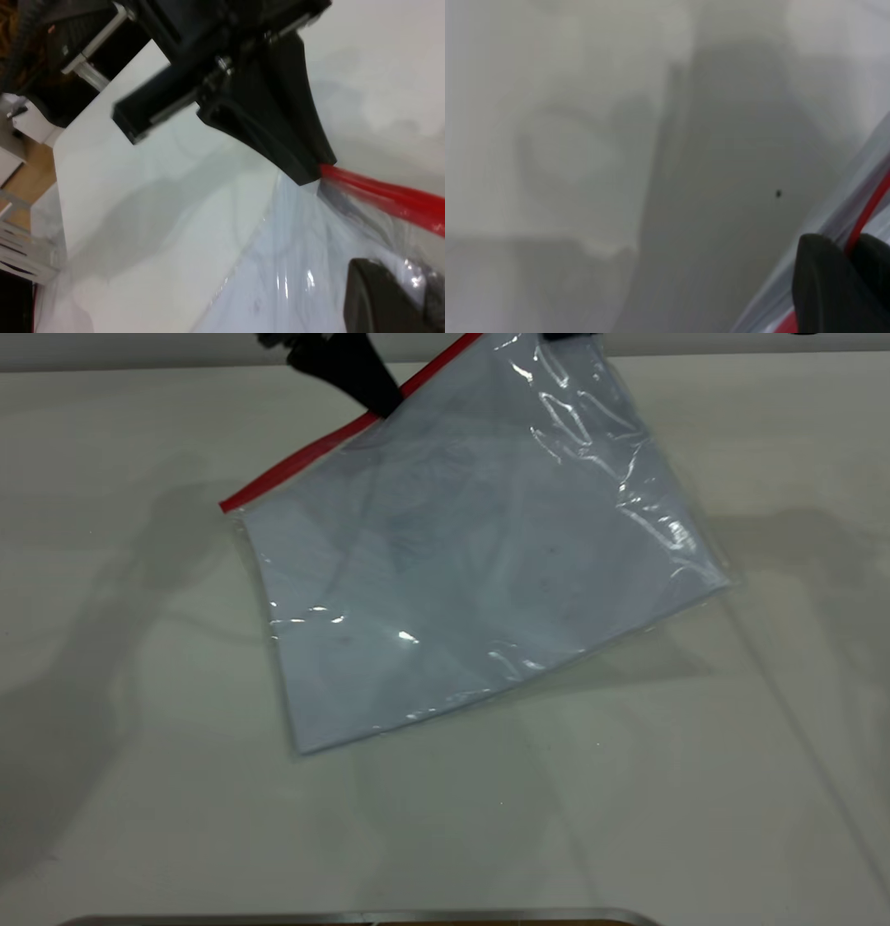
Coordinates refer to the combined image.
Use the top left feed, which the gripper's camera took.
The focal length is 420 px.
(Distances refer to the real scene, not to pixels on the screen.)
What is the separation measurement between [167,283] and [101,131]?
35.4 cm

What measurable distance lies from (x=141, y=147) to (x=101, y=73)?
61.2 centimetres

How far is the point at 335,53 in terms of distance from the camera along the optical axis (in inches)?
18.29

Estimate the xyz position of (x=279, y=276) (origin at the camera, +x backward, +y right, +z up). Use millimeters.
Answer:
(-364, 52, -92)

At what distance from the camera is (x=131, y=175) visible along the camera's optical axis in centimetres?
59.0

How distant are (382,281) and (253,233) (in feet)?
0.995

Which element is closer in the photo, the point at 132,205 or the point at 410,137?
the point at 410,137

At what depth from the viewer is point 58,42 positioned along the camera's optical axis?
124.1 cm

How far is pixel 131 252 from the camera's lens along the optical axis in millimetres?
509

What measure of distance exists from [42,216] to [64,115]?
34.4 centimetres

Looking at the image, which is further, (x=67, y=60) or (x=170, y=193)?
(x=67, y=60)

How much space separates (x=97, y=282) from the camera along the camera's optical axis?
520 mm

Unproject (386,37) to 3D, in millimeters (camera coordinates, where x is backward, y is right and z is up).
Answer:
(-431, 169, 134)

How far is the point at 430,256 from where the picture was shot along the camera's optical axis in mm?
293

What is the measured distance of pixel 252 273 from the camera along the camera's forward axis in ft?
1.261

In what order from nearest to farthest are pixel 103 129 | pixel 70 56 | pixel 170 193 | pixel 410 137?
pixel 410 137 → pixel 170 193 → pixel 103 129 → pixel 70 56

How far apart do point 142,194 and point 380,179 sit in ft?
1.013

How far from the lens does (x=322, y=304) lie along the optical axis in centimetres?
32.7

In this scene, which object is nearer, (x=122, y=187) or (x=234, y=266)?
(x=234, y=266)

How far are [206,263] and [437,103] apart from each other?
0.257 m

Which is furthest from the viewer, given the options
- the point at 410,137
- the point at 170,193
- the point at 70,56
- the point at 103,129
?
the point at 70,56

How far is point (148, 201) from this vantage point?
53.8 centimetres

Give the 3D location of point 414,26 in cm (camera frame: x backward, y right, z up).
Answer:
(-41.6, 19.0, 14.0)
